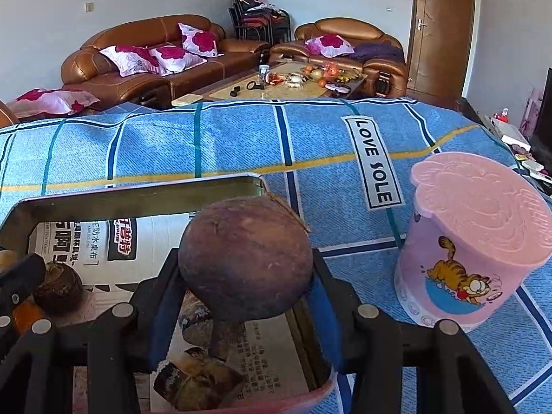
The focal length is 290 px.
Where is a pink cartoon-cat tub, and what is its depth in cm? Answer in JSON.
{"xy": [483, 229], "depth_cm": 9.8}
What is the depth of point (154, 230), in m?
0.21
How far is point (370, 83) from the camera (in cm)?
257.4
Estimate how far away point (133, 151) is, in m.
0.24
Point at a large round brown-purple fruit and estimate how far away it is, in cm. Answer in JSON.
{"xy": [245, 252], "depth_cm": 8.6}
